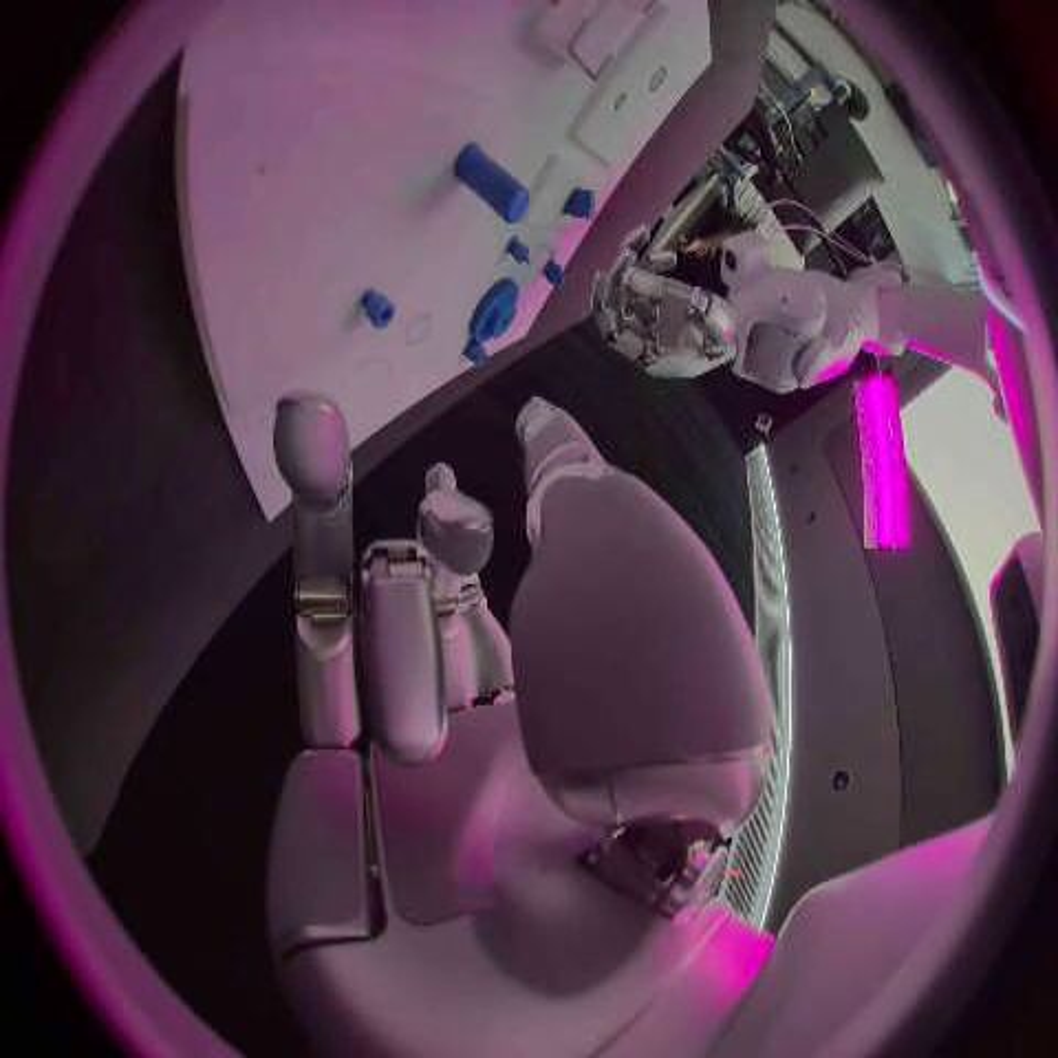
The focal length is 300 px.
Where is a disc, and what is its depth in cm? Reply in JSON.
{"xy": [497, 316], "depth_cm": 25.7}
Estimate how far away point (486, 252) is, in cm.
18.4
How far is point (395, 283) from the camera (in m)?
0.13
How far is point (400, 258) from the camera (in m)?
0.12
